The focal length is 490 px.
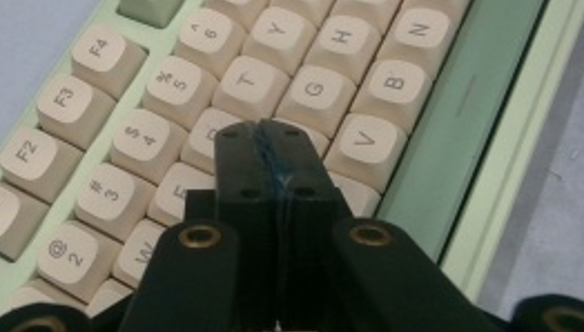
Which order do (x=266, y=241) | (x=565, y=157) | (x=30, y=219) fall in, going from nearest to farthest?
(x=266, y=241), (x=30, y=219), (x=565, y=157)

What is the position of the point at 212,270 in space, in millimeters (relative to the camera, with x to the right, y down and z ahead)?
(-12, 15, 69)

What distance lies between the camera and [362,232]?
8.2 cm

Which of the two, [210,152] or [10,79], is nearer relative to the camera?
[210,152]

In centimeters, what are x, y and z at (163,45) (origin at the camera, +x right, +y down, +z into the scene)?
(-4.1, -3.8, 15.1)

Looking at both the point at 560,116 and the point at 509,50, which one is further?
the point at 560,116

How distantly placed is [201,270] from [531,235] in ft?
0.366

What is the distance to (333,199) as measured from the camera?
0.284ft

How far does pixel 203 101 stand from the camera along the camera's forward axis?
14.1 cm

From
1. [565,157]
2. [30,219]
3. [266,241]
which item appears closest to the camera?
[266,241]

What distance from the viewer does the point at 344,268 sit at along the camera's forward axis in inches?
2.92

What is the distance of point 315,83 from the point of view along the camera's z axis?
0.453ft

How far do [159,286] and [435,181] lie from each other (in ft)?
0.269

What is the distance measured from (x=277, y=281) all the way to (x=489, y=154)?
2.95 inches

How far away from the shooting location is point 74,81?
0.137 metres

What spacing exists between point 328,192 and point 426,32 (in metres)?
0.075

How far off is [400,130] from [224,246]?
7.3cm

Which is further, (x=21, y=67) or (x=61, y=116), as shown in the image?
(x=21, y=67)

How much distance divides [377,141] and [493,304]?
0.184 ft

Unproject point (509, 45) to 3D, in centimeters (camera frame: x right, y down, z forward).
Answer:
(5.7, -3.2, 14.0)

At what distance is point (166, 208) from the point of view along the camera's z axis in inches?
4.90

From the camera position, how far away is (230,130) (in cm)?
11.2

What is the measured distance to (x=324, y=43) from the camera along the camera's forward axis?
0.143m
